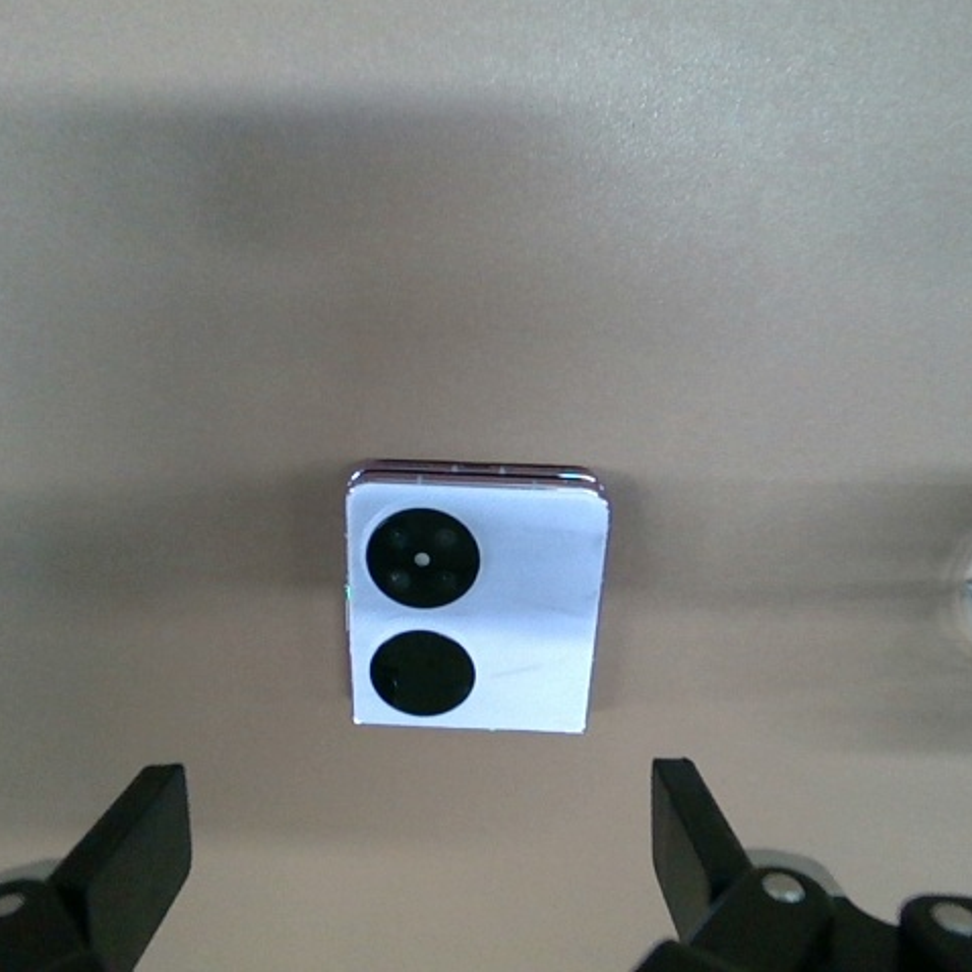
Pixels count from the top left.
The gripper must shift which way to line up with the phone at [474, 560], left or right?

right

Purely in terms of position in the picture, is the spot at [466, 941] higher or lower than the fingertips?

lower

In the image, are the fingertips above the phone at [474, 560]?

no

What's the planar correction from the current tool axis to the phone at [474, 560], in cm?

right: 1.2 centimetres / up: 3.1 centimetres

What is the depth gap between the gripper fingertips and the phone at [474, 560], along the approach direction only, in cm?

6.8 centimetres

